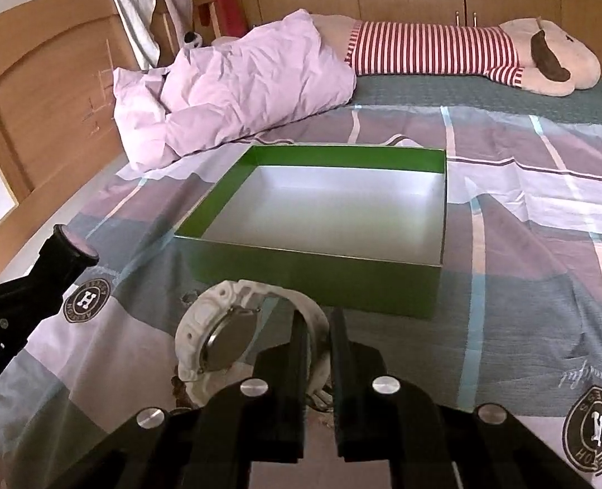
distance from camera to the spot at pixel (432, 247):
36.2 centimeters
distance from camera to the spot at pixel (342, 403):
7.4 centimeters
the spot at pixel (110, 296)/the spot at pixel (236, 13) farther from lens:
The spot at pixel (236, 13)
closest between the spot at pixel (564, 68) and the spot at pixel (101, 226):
The spot at pixel (101, 226)
